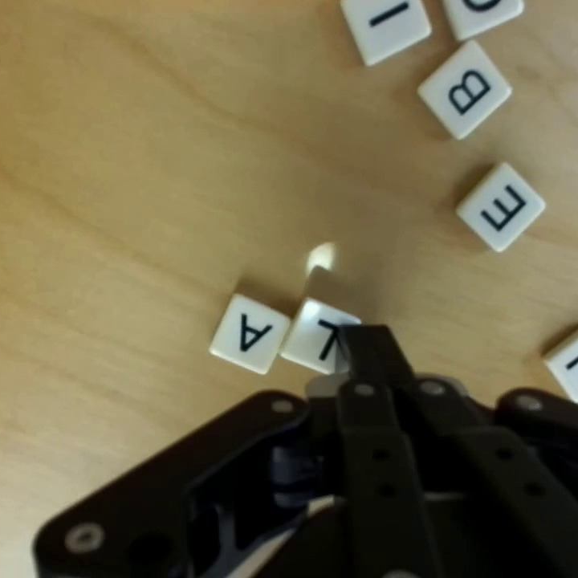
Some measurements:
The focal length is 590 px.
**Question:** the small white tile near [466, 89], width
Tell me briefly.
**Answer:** Just about 0.020 m.

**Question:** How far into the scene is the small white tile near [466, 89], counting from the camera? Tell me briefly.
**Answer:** The small white tile near [466, 89] sits about 0.157 m away.

